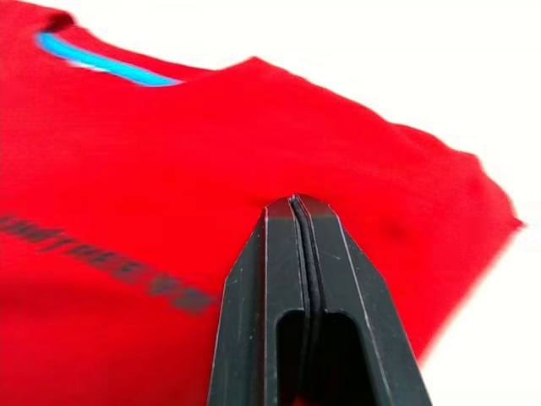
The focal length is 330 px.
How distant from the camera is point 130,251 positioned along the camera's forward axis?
0.092 m

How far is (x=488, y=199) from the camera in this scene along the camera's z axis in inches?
4.15

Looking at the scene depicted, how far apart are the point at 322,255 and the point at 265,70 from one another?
0.352ft

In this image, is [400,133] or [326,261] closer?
[326,261]

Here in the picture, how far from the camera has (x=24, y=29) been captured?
0.576 ft

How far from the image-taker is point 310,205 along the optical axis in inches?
3.13

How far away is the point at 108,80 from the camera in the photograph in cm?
15.6

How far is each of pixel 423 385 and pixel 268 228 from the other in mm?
37

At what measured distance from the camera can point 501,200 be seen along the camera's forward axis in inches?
4.19

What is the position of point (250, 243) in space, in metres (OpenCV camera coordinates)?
(-0.004, 0.009, 0.070)

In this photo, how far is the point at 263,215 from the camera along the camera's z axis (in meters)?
0.076

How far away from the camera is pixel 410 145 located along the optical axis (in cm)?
11.8

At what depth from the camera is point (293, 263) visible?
6.1cm

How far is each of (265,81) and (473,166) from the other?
0.285ft

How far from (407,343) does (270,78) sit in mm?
119

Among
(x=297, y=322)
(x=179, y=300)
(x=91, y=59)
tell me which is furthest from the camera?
(x=91, y=59)

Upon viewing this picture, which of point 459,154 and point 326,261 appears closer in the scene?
point 326,261

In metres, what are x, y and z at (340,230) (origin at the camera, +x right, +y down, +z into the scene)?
(0.015, 0.006, 0.070)

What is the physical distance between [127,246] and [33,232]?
0.032 m

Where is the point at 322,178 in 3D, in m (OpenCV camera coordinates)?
(0.016, -0.007, 0.106)

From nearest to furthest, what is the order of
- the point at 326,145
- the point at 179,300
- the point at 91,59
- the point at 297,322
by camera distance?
the point at 297,322 → the point at 179,300 → the point at 326,145 → the point at 91,59

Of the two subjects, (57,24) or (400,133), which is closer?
(400,133)
